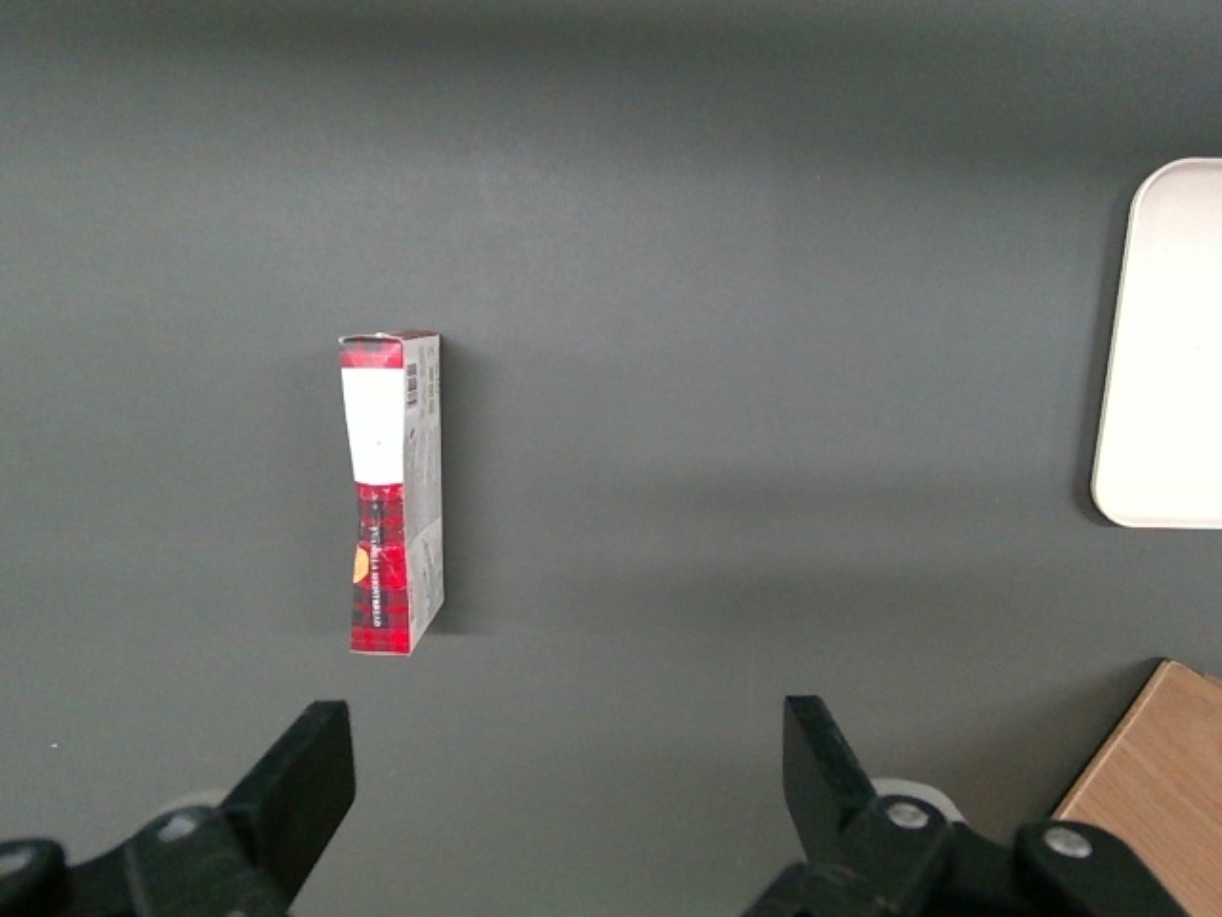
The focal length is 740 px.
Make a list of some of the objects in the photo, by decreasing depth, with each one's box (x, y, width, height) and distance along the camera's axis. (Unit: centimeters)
white tray: [1092, 159, 130, 370], 54.7 cm
brown wooden block: [1054, 661, 168, 254], 54.6 cm
red and white box: [340, 331, 105, 324], 43.4 cm

